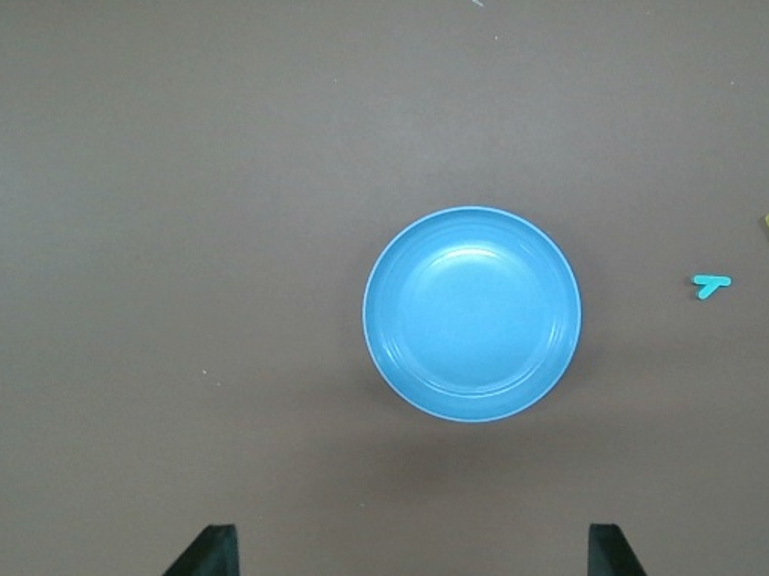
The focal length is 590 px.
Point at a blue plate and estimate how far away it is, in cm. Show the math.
Position in the image: (473, 298)
Edges: (363, 313), (580, 313)
Size in the image = 580 − 363 = 217 px
Physical size ≈ 19.7 cm
Distance = focal length × physical size ÷ size in the image = 590 × 19.7 ÷ 217 = 53.6 cm
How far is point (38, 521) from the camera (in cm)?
59.8
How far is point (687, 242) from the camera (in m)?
0.551
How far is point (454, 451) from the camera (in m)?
0.580
